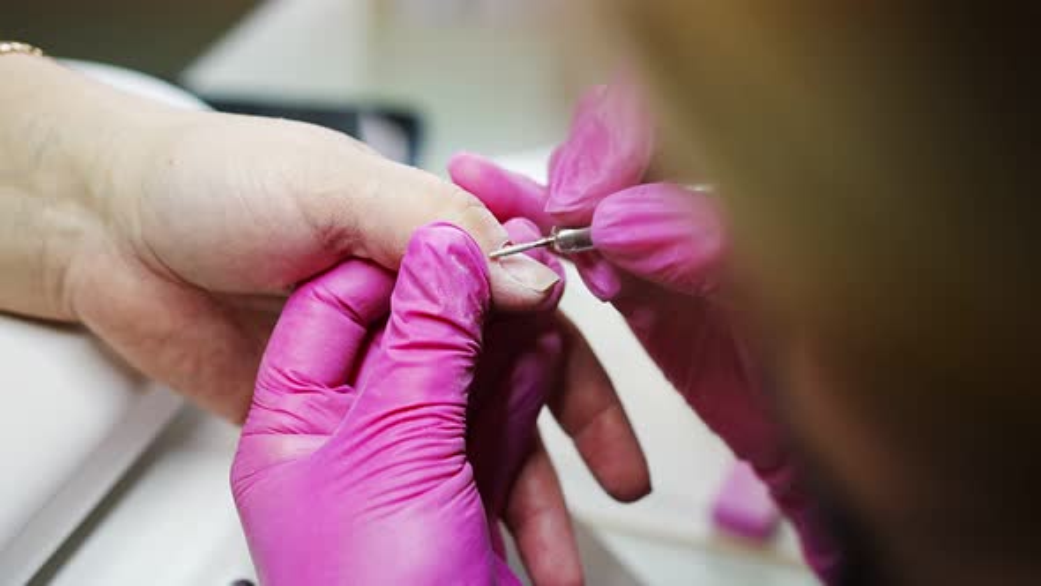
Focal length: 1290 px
What is the depth separation between point [604, 6] and point [299, 350], the farther of the two (inches)? A rough figure will do. 3 inches
What is the depth separation between point [900, 97] and point [579, 368], the farther of the two (inches)? A rough figure will do. 5 inches
Check whether the distance from the camera to the silver metal tool shaft exceeds 20 inches. True or false? False
Give an estimate of the distance between the silver metal tool shaft at [554, 242] and point [900, 97]. Use inches. A rough figure will do. 4 inches
Not the pixel distance, the real one: how far is point [299, 350] from point [579, 368] (inches)? A rough figure will do. 3 inches
